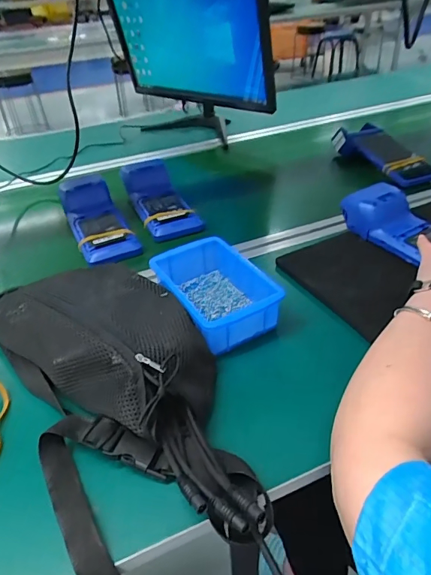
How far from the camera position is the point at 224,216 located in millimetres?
745

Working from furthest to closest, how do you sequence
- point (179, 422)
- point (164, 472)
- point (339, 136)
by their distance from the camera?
point (339, 136)
point (179, 422)
point (164, 472)

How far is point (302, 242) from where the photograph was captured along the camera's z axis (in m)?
0.619

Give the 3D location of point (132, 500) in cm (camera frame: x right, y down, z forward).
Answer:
(-6.8, 17.5, 35.4)

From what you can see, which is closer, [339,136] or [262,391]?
[262,391]

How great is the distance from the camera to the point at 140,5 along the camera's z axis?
33.13 inches

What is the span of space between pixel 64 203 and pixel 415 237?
53.8cm

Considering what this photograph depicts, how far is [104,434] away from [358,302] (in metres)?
0.315

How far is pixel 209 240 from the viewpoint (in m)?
0.530

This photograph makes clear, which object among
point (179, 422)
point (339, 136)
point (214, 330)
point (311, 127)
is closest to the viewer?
point (179, 422)

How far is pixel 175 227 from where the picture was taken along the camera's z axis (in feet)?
2.135

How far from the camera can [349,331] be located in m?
0.471

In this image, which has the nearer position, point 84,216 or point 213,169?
point 84,216

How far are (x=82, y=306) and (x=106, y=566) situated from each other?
213mm

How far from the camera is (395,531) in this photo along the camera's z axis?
0.771 feet

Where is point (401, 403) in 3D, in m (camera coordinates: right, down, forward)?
(0.136, 0.085, 0.314)

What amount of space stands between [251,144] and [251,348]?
639 mm

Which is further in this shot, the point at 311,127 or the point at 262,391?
the point at 311,127

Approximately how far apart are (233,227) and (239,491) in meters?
0.529

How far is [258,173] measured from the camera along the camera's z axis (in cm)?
90.4

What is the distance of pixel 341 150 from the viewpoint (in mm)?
857

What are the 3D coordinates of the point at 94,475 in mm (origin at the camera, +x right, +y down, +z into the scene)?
(-102, 158, 361)

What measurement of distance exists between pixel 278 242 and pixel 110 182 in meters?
0.408
